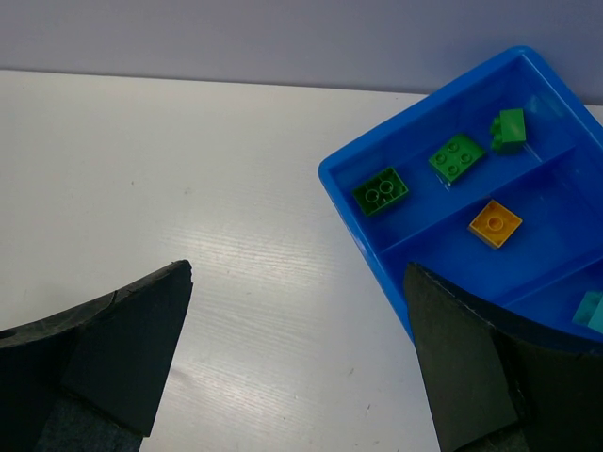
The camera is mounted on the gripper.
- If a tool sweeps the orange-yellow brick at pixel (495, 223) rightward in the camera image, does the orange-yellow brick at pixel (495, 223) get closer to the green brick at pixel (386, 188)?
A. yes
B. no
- B
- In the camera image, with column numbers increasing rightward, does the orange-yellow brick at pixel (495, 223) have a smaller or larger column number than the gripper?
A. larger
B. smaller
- A
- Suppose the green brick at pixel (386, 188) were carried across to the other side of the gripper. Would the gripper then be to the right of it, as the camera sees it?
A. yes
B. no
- A
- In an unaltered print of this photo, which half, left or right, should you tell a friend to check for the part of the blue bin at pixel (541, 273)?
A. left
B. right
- B
